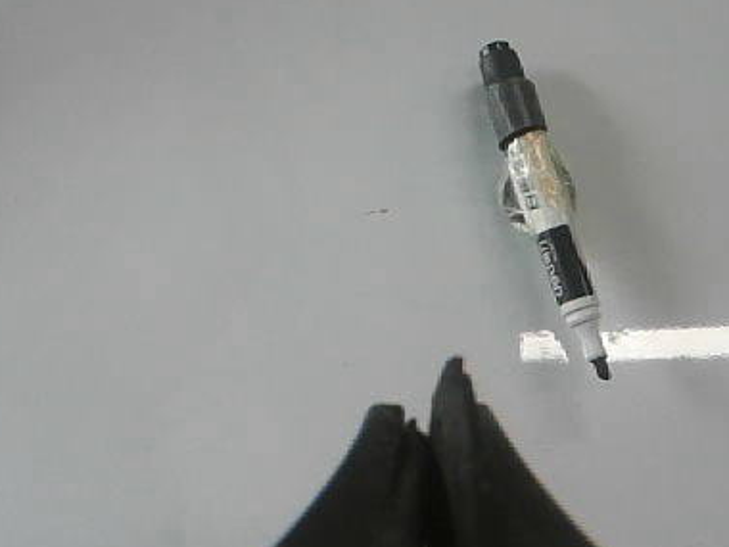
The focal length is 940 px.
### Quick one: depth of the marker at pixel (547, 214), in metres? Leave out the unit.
0.347

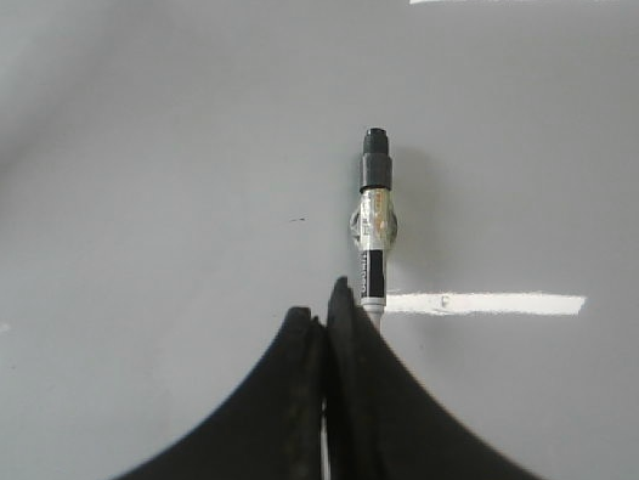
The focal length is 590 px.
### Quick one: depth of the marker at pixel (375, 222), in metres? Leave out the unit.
0.359

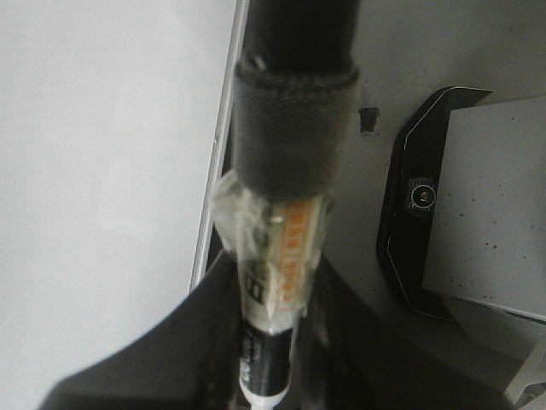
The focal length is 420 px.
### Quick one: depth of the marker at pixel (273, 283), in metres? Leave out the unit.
0.095

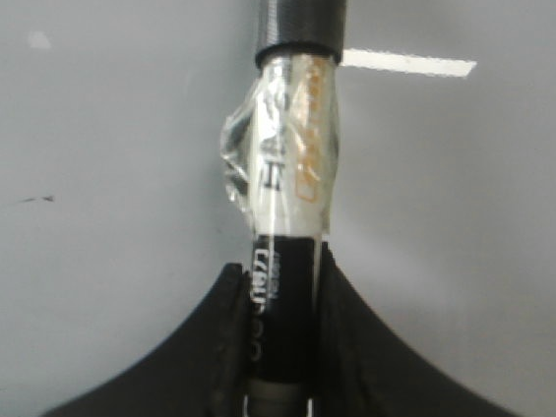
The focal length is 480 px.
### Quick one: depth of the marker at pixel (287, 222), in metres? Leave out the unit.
0.106

